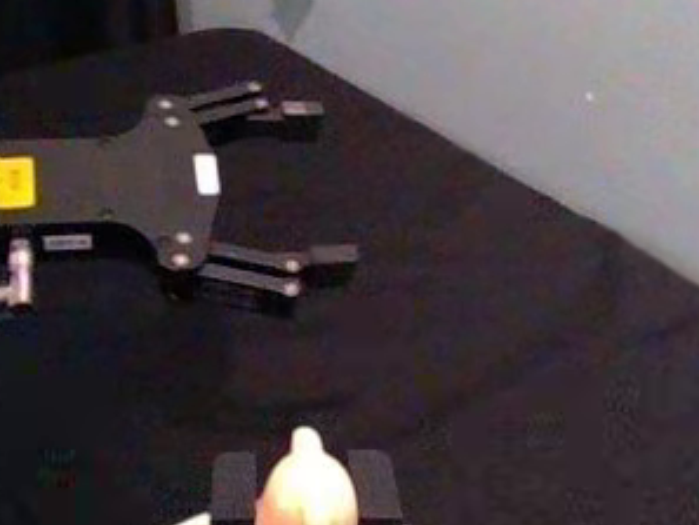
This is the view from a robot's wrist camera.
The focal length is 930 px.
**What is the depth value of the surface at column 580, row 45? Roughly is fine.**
55 centimetres.

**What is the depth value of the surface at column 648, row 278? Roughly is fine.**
53 centimetres.

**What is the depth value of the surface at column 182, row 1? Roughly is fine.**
97 centimetres.

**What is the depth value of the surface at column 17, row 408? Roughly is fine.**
43 centimetres.

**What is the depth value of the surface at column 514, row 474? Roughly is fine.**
41 centimetres.

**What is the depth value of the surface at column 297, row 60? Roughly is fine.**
78 centimetres.

